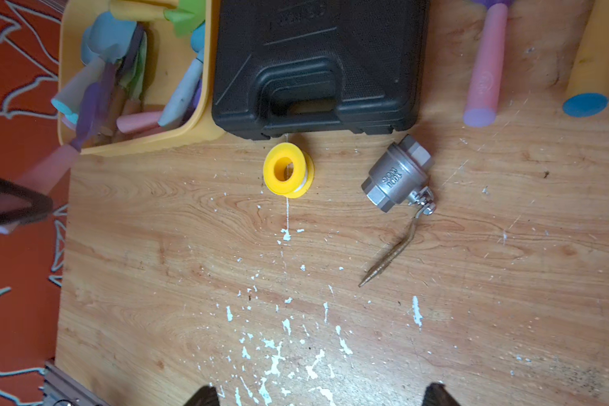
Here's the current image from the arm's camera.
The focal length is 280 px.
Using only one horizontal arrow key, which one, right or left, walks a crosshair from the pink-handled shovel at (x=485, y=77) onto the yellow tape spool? left
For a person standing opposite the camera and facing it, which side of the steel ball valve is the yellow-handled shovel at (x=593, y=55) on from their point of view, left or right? left
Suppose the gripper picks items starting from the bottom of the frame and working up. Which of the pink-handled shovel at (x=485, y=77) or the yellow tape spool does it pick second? the pink-handled shovel
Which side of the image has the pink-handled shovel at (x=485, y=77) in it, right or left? right
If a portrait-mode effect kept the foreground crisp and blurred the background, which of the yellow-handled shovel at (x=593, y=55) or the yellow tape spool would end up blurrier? the yellow tape spool
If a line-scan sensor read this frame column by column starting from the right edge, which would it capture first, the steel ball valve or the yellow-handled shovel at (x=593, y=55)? the yellow-handled shovel
